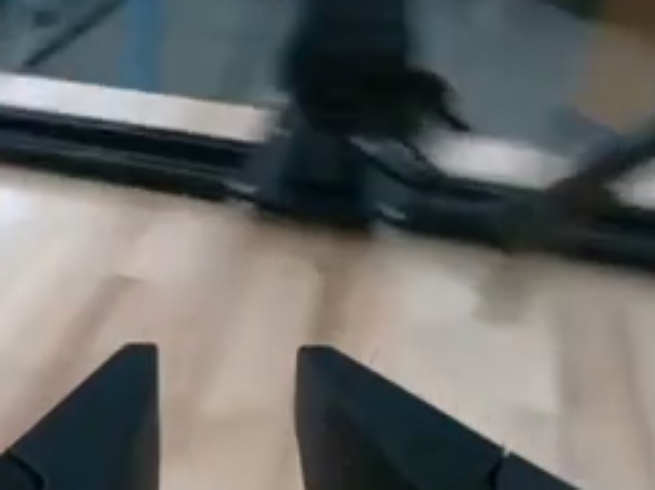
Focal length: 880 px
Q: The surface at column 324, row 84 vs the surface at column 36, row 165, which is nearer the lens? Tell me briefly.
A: That would be the surface at column 324, row 84.
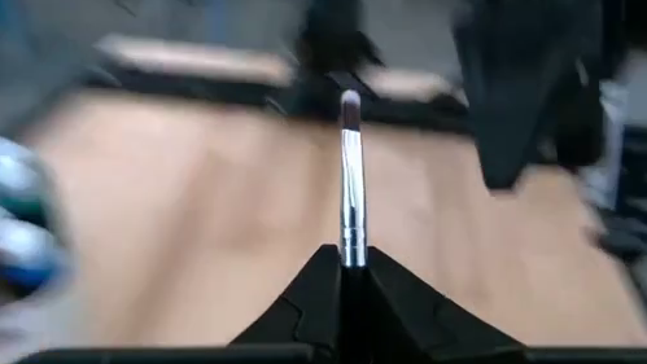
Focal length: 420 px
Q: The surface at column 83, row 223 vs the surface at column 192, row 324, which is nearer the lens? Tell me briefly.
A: That would be the surface at column 192, row 324.
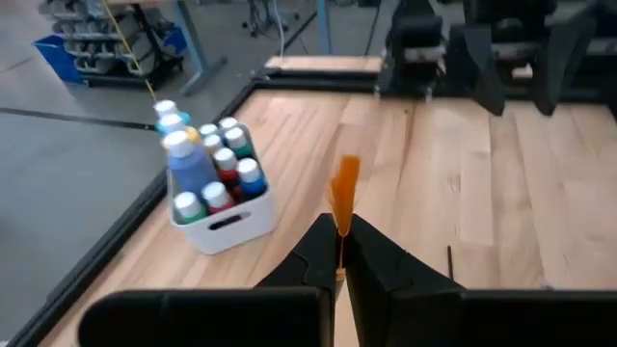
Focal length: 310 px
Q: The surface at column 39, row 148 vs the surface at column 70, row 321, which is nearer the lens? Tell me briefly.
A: That would be the surface at column 70, row 321.
